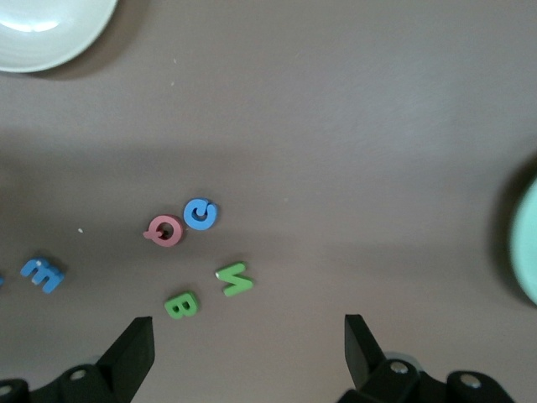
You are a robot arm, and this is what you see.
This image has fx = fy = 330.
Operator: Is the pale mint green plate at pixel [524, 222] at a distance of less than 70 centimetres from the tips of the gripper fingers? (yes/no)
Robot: yes
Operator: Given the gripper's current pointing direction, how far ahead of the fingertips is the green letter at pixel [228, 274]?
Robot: 0.170 metres
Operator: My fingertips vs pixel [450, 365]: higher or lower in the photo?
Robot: higher
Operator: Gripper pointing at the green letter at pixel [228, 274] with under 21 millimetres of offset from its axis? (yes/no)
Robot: no
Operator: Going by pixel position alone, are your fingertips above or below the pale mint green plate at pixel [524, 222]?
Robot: below
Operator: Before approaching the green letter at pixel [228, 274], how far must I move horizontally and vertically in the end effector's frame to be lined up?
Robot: 0.031 metres left / 0.035 metres down
